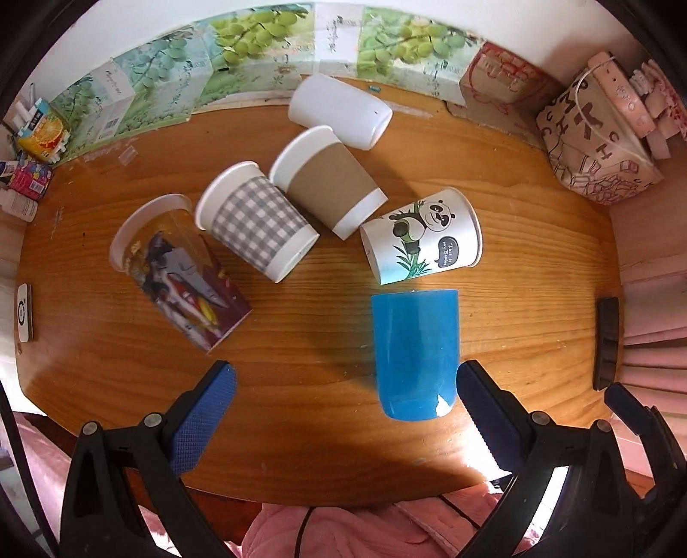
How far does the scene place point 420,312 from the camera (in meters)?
0.179

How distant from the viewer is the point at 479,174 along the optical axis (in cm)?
26.3

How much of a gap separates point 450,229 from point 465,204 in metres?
0.025

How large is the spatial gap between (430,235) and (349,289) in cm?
8.7

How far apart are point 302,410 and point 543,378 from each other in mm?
283

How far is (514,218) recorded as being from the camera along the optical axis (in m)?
0.261

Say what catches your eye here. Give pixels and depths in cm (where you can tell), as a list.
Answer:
- cartoon-print cup (180, 271): 15.8 cm
- white cup (339, 112): 20.3 cm
- wooden table (301, 335): 22.5 cm
- panda cup (423, 236): 18.3 cm
- blue cup (414, 352): 17.8 cm
- patterned bag (597, 146)

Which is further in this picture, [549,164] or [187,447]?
[549,164]

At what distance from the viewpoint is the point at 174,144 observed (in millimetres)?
236

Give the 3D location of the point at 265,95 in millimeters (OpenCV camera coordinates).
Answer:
(-96, -236, 251)

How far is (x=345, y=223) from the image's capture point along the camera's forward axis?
0.645ft

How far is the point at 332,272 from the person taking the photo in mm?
234

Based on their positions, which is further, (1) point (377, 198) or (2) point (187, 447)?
(1) point (377, 198)

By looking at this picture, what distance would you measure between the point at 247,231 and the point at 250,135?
0.151 meters

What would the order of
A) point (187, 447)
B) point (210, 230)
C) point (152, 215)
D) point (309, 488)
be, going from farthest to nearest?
point (309, 488)
point (210, 230)
point (152, 215)
point (187, 447)

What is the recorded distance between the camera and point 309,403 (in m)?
0.219

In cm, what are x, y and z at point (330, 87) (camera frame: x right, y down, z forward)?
(-1.3, -19.1, 19.9)

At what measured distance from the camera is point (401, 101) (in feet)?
0.876
